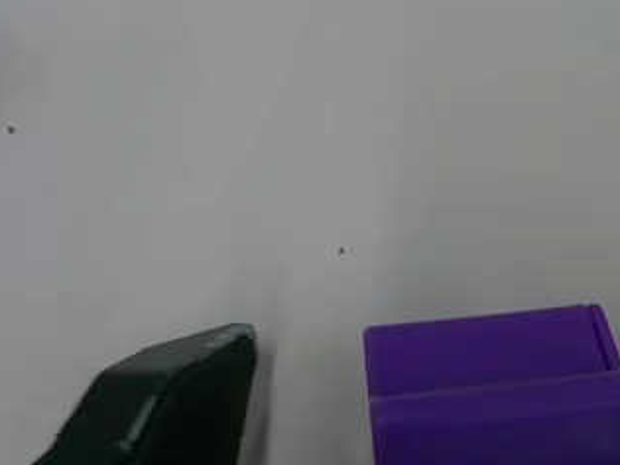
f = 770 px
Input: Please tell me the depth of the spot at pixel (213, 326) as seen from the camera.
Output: In this image, the depth of the spot at pixel (213, 326) is roughly 11.1 cm.
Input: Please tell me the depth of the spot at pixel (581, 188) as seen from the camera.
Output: In this image, the depth of the spot at pixel (581, 188) is roughly 12.0 cm.
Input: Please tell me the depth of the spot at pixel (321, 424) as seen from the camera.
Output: In this image, the depth of the spot at pixel (321, 424) is roughly 10.1 cm.
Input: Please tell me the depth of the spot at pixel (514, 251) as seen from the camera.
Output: In this image, the depth of the spot at pixel (514, 251) is roughly 11.4 cm.
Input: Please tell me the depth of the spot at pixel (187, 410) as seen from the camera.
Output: In this image, the depth of the spot at pixel (187, 410) is roughly 7.9 cm.
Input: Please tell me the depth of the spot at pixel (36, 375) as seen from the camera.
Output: In this image, the depth of the spot at pixel (36, 375) is roughly 10.9 cm.
